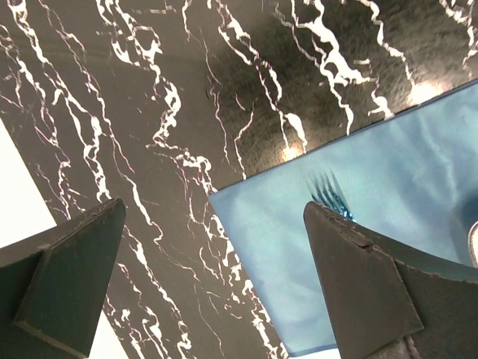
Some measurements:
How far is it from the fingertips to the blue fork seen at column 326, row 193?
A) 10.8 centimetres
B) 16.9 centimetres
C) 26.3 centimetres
B
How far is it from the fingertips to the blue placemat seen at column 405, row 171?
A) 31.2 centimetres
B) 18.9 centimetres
B
